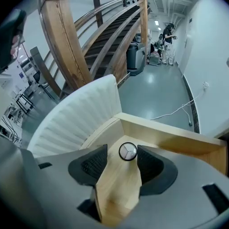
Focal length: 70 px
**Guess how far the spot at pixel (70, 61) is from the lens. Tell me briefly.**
The camera is 328 mm from the spot at pixel (70, 61).

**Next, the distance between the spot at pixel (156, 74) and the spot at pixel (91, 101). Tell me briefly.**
approx 1955 mm

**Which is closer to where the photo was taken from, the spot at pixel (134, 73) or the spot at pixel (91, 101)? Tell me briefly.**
It looks like the spot at pixel (91, 101) is nearer.

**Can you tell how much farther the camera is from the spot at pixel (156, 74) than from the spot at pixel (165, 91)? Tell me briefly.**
The gap is 372 mm.

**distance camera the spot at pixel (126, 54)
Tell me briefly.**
Close to 1065 mm.

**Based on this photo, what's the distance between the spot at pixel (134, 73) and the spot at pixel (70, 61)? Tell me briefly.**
1401 mm

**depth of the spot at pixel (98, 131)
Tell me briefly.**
Estimated at 123 mm.

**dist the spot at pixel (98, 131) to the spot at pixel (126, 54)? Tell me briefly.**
Approximately 1574 mm.

